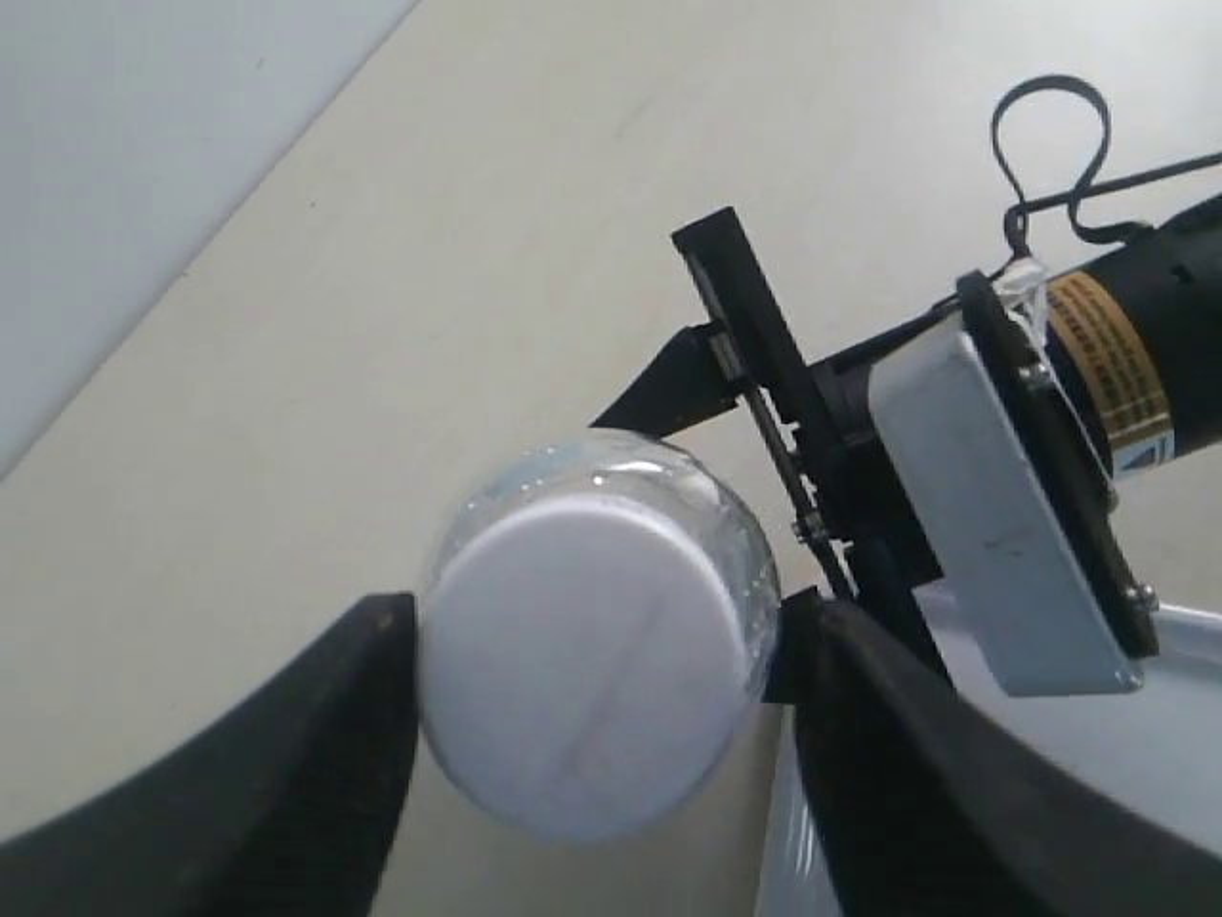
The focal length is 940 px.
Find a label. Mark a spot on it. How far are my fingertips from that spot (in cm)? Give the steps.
Where the fingertips would meet: at (619, 667), depth ≈ 12.0 cm
Label: at (1093, 325), depth ≈ 22.6 cm
Ahead = object depth - fingertip depth = 22.6 - 12.0 = 10.6 cm
Right of the fingertips ≈ 11.4 cm
Down from the fingertips ≈ -5.4 cm
Total distance = √(ahead² + right² + down²) = √(10.6² + 11.4² + (-5.4)²) = 16.5 cm
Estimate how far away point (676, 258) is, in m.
0.409
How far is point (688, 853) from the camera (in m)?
0.302
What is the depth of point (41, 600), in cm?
35.9
